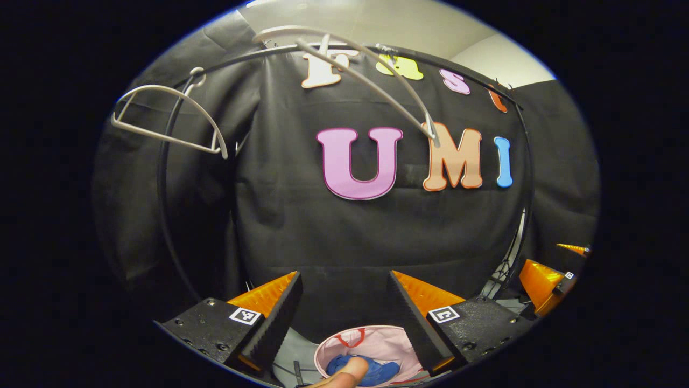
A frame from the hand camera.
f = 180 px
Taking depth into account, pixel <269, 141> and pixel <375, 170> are 16.5 inches apart.
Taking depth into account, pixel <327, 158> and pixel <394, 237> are 16.2 inches apart.
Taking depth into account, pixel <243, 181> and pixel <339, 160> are 14.5 inches apart.
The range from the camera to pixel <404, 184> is 23.3 inches.
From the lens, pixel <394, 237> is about 23.7 inches away.
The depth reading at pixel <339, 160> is 23.5 inches.
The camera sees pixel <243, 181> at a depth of 21.8 inches.
